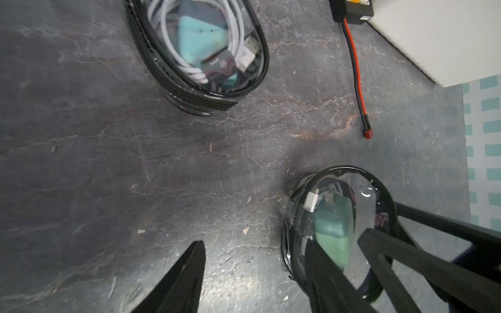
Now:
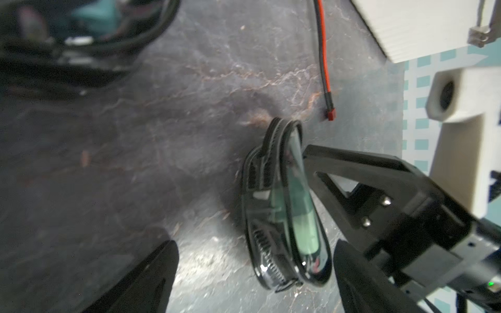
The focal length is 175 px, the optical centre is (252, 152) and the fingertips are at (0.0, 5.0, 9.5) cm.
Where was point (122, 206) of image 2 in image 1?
[223, 177]
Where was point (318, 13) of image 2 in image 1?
[352, 54]
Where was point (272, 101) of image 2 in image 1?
[314, 121]
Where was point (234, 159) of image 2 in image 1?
[286, 160]
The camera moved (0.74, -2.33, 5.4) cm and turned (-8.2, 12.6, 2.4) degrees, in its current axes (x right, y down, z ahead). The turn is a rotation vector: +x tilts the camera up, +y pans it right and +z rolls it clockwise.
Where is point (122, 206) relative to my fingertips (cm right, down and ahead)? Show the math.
In image 1: (223, 177)
Lens distortion: small
Corrected for the turn = (223, 177) rotated by (8.2, -12.6, -2.4) degrees = (182, 155)
Shift in x = 182 - 122 = 60 px
Pixels from centre = 182 - 252 = -70 px
Depth = (focal length · move right - pixels from centre · move ahead) / shift = (175 · 0.74 - (-70) · 5.4) / 60 = (129.5 - (-378)) / 60 = 507.5 / 60 = 8.5 cm
Right of the camera = (x - centre x) · depth / focal length = (122 - 252) · 8.5 / 175 = -6.3 cm
Down from the camera = (y - centre y) · depth / focal length = (206 - 152) · 8.5 / 175 = 2.6 cm
From the fingertips = (right, down, depth) - fingertips = (-6.3, 2.6, 8.5) - (0.0, 5.0, 9.5) = (-6.3, -2.4, -1.0) cm
Would closing now pinch that exact spot? no
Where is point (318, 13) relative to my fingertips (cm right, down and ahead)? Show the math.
In image 1: (352, 54)
Lens distortion: small, but non-square pixels can throw off triangulation
Estimated depth ≈ 17.3 cm
Right of the camera ≈ 6.5 cm
Down from the camera ≈ -12.8 cm
From the fingertips = (right, down, depth) - fingertips = (6.5, -12.8, 17.3) - (0.0, 5.0, 9.5) = (6.5, -17.8, 7.8) cm
Would closing now pinch that exact spot? no
